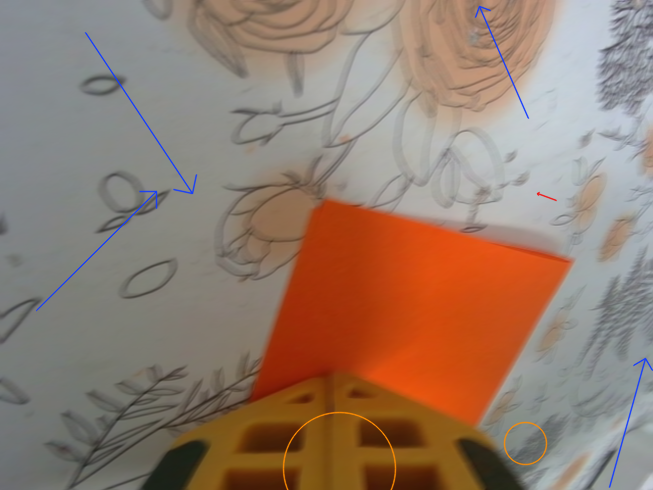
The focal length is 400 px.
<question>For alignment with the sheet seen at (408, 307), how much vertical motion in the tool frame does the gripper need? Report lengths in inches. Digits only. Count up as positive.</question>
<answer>+0.7</answer>
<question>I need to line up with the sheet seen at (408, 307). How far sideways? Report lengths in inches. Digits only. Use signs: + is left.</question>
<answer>-0.7</answer>
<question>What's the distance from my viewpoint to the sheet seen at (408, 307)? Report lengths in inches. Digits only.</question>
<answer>3.7</answer>
